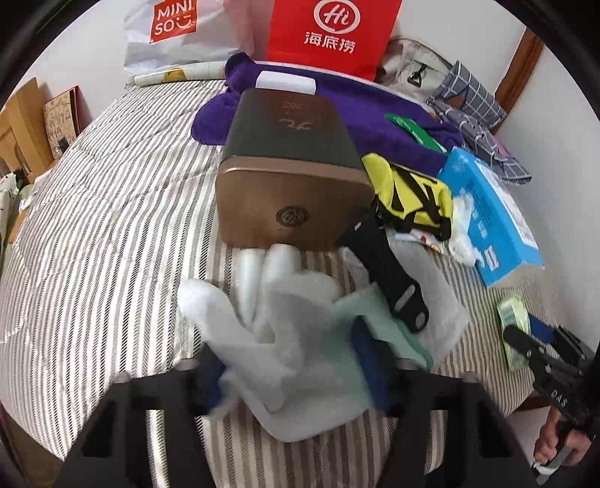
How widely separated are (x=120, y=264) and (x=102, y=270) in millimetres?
17

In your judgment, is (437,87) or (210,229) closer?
(210,229)

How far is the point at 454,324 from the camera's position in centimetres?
14.9

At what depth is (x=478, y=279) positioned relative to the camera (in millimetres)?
177

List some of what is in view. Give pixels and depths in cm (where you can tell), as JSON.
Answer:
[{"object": "pale green cuff", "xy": [389, 320], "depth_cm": 13.5}, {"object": "striped quilted bedspread", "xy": [94, 233]}, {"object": "white cloth", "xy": [435, 297], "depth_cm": 15.8}]

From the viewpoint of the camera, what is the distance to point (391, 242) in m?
0.173

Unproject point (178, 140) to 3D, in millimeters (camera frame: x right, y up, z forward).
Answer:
(-123, 126, 194)

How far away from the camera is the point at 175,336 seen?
0.112m

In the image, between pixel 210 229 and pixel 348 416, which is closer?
pixel 348 416

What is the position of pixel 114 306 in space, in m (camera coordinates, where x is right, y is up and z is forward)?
(-0.114, -0.029, 0.109)

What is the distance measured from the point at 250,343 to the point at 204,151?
17.8cm

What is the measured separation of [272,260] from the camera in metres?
0.139

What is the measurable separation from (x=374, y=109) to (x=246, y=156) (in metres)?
0.340

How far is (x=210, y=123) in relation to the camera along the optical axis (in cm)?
17.7

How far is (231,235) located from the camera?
132 mm

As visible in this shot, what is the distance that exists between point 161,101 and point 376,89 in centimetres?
35.6

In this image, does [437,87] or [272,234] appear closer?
[272,234]

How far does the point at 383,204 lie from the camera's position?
163mm
